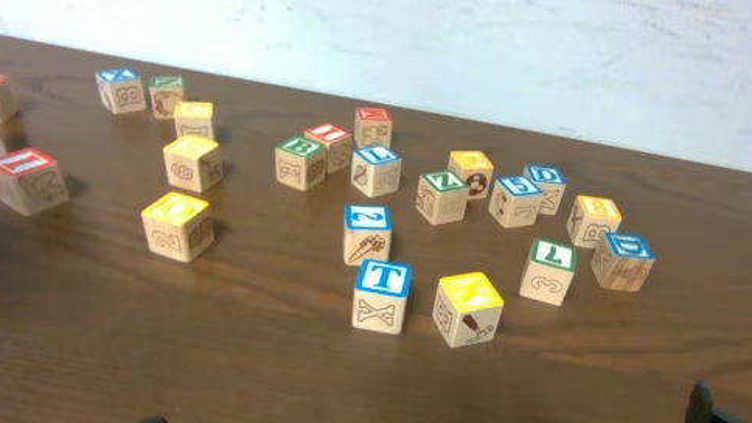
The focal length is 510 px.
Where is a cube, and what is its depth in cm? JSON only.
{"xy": [466, 302], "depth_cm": 28.4}
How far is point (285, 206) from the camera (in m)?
0.39
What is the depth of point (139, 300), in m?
0.29
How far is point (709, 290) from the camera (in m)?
0.38
